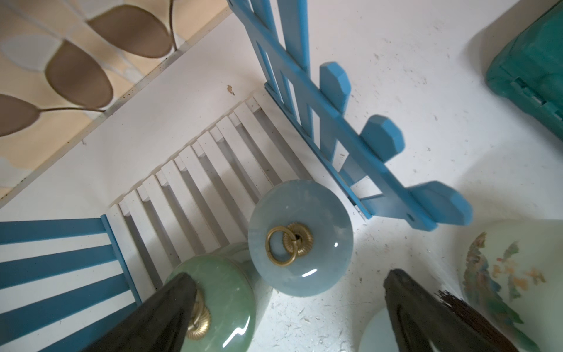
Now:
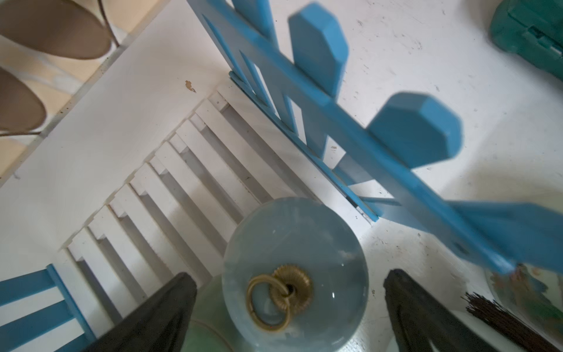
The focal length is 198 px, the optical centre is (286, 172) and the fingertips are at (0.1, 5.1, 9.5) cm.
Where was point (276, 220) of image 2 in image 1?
[290, 198]
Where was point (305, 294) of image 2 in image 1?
[307, 244]
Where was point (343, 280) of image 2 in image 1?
[334, 242]
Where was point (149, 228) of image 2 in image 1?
[185, 197]
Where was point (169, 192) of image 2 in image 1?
[204, 171]
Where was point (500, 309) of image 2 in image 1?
[467, 307]
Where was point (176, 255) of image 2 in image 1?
[203, 223]
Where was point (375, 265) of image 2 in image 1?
[366, 258]
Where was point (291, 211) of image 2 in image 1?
[302, 192]
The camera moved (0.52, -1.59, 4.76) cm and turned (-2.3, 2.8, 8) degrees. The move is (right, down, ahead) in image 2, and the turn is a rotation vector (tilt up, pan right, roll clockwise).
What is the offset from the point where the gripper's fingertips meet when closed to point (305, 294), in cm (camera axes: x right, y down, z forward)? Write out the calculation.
Same point in image 1: (307, 244)
Lens distortion: small
With the camera's turn undone = (307, 244) rotated by (2.3, -2.8, -8) degrees = (306, 232)
Shift in y = 232 - 294 = -62 px
Pixels from centre = 232 - 172 = 60 px
Depth = (focal length * move down - pixels from centre * move ahead) / shift = (198 * (-1.59) - 60 * 4.76) / (-62) = (-314.82 - 285.6) / (-62) = -600.42 / (-62) = 9.7 cm
Right of the camera ~ 1.0 cm
Down from the camera ~ 5.6 cm
From the fingertips = (right, down, depth) - fingertips = (1.0, 5.6, 9.7) - (0.1, 5.1, 9.5) = (0.9, 0.5, 0.2) cm
If I closed now, would that point be between the fingertips? yes
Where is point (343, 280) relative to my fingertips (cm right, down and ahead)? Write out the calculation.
Same point in image 1: (334, 242)
Lens distortion: small
With the camera's turn undone = (334, 242) rotated by (2.3, -2.8, -8) degrees = (332, 226)
Shift in y = 226 - 280 = -54 px
Pixels from centre = 226 - 172 = 54 px
Depth = (focal length * move down - pixels from centre * move ahead) / shift = (198 * (-1.59) - 54 * 4.76) / (-54) = (-314.82 - 257.04) / (-54) = -571.86 / (-54) = 10.6 cm
Right of the camera ~ 3.1 cm
Down from the camera ~ 5.4 cm
From the fingertips = (right, down, depth) - fingertips = (3.1, 5.4, 10.6) - (0.1, 5.1, 9.5) = (3.0, 0.3, 1.1) cm
If I closed now, would that point be between the fingertips? maybe
